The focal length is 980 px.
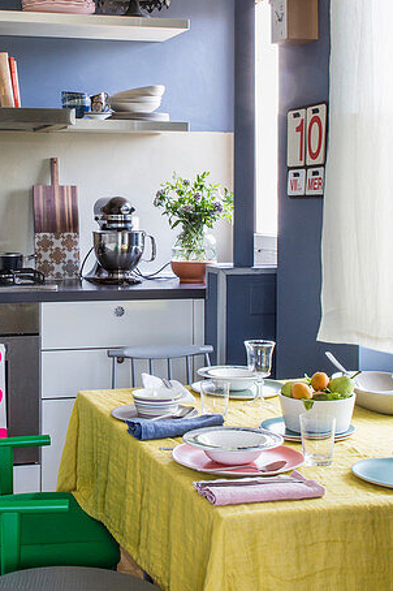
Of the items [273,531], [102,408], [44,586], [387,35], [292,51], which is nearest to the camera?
[273,531]

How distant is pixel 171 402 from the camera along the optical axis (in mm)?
2259

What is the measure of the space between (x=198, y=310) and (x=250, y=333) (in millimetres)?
305

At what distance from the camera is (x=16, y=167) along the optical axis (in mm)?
4272

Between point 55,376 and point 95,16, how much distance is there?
4.88 feet

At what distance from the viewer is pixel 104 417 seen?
2.33 m

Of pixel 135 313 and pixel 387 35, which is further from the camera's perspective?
pixel 135 313

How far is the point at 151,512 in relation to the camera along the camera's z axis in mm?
1999

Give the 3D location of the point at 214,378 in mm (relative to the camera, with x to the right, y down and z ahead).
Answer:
(40, 201, 2490)

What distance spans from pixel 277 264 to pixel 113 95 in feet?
3.51

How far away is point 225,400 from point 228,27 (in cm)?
281

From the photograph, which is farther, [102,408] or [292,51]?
[292,51]

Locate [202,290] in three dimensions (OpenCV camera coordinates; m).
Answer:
(0.02, -0.02, 4.01)

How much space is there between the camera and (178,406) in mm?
2304

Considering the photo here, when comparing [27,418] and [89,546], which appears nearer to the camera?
[89,546]

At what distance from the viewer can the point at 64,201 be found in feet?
14.1

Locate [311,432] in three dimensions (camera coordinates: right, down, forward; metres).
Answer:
(0.22, 0.26, 1.95)

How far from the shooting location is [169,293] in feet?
12.9

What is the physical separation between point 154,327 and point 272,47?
1.36m

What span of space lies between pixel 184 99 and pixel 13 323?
1.48 m

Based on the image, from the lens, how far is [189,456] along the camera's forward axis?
1985 millimetres

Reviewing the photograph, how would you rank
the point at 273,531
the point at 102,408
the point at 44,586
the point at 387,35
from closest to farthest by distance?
the point at 273,531, the point at 44,586, the point at 102,408, the point at 387,35

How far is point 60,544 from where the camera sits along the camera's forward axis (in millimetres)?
2419
